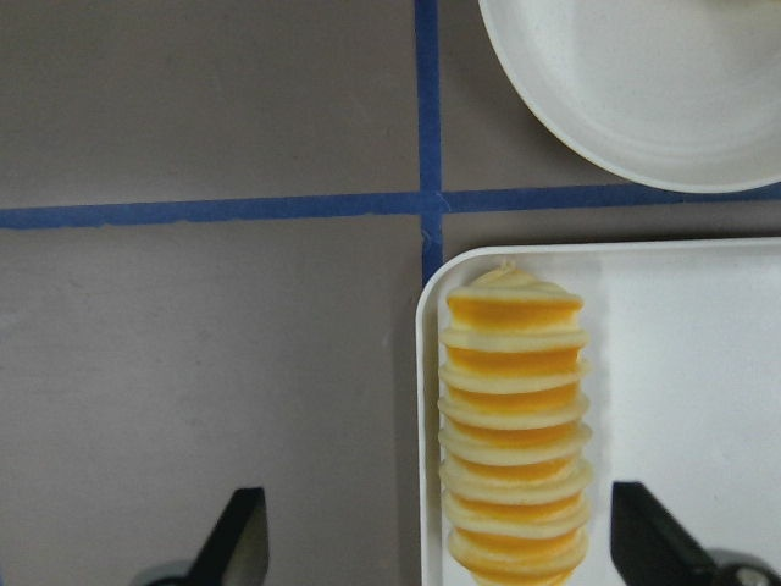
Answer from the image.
1. Would the hand remain short of the bread near (515,427) following a 18 centimetres forward move along its axis? Reply YES or NO.
NO.
2. Relative to where the hand is now, is the bread near (515,427) left or right?
right
